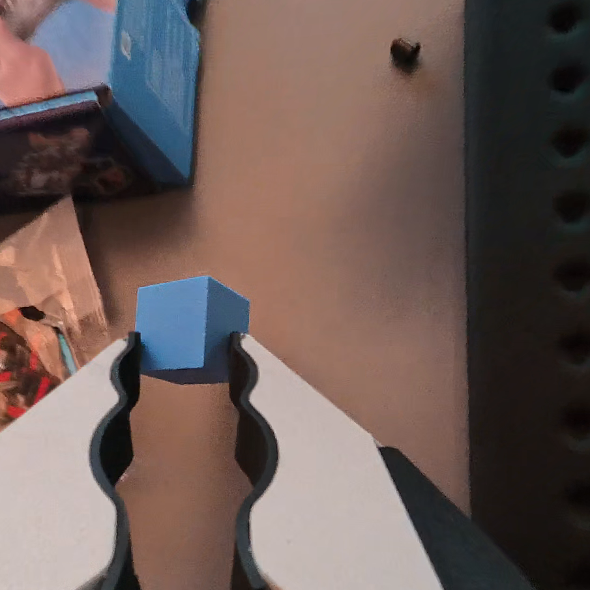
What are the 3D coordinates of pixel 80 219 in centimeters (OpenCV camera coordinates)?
(-9.8, -3.2, 23.2)

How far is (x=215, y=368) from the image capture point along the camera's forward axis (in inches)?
5.60

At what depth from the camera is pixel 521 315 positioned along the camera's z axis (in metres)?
0.178

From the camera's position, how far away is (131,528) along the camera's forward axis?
18.1 cm

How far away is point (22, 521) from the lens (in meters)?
0.067

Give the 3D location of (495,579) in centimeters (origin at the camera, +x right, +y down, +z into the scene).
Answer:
(2.6, 3.9, 7.2)

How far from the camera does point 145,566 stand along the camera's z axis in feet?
0.574

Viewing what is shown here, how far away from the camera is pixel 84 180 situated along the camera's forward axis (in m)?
0.215

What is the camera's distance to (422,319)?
198 mm

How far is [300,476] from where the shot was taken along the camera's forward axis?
85 mm

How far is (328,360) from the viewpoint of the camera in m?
0.196
